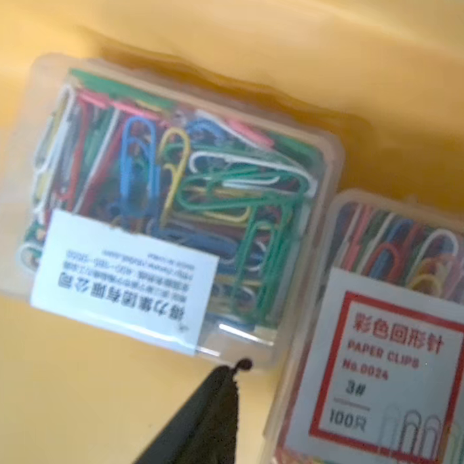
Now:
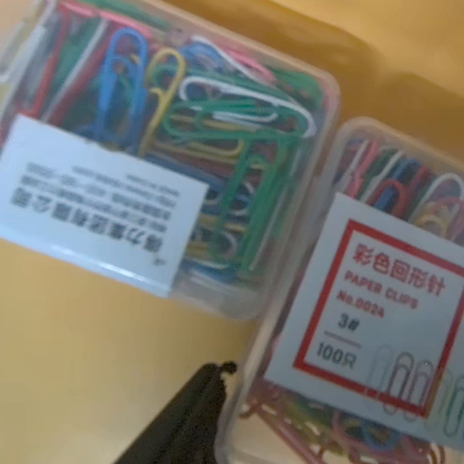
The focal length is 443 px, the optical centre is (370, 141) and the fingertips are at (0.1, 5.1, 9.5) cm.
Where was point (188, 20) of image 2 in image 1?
[190, 102]
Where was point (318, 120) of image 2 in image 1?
[317, 182]
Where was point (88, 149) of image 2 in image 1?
[114, 234]
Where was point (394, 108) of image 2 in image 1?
[388, 164]
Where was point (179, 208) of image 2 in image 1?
[196, 279]
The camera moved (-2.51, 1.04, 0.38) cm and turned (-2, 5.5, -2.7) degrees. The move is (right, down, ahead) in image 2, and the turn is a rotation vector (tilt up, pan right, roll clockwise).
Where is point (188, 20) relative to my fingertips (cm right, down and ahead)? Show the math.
In image 1: (190, 102)
Lens distortion: small
Without the rotation = (190, 102) rotated by (2, -5.5, 2.7) degrees = (140, 74)
Parallax in y = 74 − 20 = 54 px
Pixels from centre = 74 − 141 = -67 px
Depth = (focal length × move down − pixels from centre × move ahead) / parallax = (443 × 1.04 − (-67) × 0.38) / 54 = (460.72 − (-25.46)) / 54 = 486.18 / 54 = 9.0 cm
Right of the camera ≈ -3.7 cm
Down from the camera ≈ -2.3 cm
From the fingertips = (right, down, depth) − fingertips = (-3.7, -2.3, 9.0) − (0.1, 5.1, 9.5) = (-3.8, -7.4, -0.5) cm
Would closing now pinch that exact spot? no
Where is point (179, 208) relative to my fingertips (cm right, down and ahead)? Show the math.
In image 1: (196, 279)
Lens distortion: small
Without the rotation = (196, 279) rotated by (2, -5.5, 2.7) degrees = (141, 258)
Parallax in y = 258 − 208 = 50 px
Pixels from centre = 258 − 141 = 117 px
Depth = (focal length × move down − pixels from centre × move ahead) / parallax = (443 × 1.04 − 117 × 0.38) / 50 = (460.72 − 44.46) / 50 = 416.26 / 50 = 8.3 cm
Right of the camera = (x − centre x) × depth / focal length = (179 − 370) × 8.3 / 443 = -3.6 cm
Down from the camera = (y − centre y) × depth / focal length = (208 − 141) × 8.3 / 443 = 1.3 cm
From the fingertips = (right, down, depth) − fingertips = (-3.6, 1.3, 8.3) − (0.1, 5.1, 9.5) = (-3.7, -3.8, -1.2) cm
Would closing now pinch that exact spot? no
